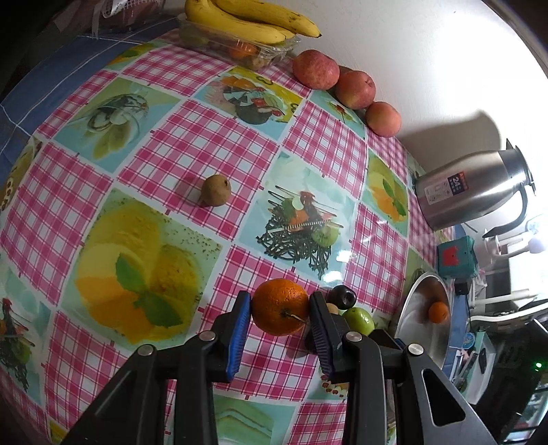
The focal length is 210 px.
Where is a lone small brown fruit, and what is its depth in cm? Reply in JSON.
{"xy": [215, 190], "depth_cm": 15.6}
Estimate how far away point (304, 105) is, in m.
0.26
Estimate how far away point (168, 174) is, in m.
0.16
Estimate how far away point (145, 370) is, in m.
0.05
